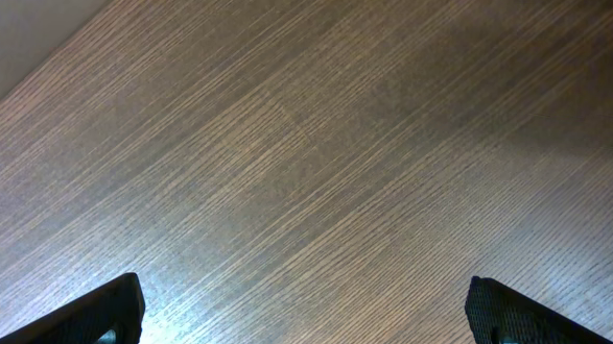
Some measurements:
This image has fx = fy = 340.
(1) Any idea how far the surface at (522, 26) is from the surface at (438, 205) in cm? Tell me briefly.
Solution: It's about 14.8 cm.
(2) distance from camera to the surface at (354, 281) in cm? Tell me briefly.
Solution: That's 24.7 cm.
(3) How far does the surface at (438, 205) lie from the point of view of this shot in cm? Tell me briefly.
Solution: 24.4 cm from the camera.
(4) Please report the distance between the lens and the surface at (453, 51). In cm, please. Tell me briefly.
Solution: About 24.8 cm.
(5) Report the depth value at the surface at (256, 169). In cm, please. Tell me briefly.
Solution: I'd say 25.7 cm.
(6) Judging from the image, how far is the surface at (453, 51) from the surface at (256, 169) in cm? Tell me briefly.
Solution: That's roughly 17.2 cm.
